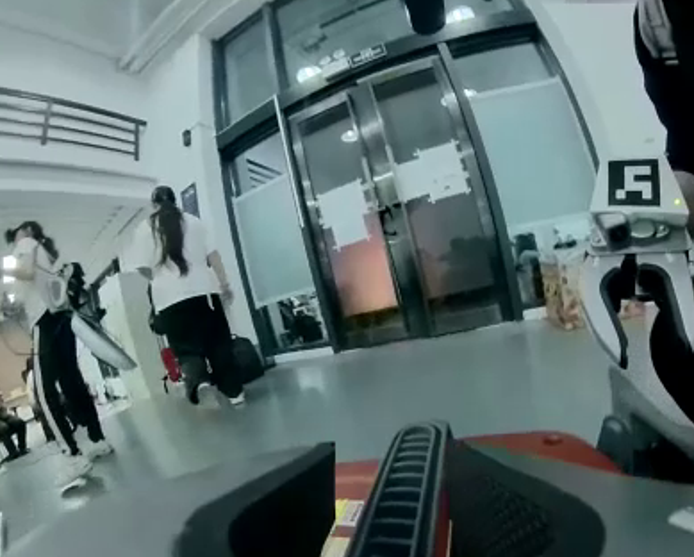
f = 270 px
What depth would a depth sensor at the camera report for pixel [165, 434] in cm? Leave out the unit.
131
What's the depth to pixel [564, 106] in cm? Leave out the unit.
148
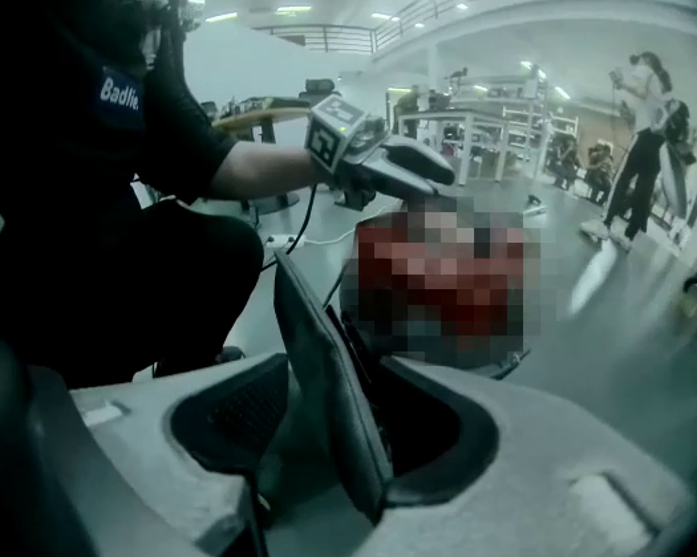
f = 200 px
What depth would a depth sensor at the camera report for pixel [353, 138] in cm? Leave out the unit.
21
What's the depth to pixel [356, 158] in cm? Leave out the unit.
22
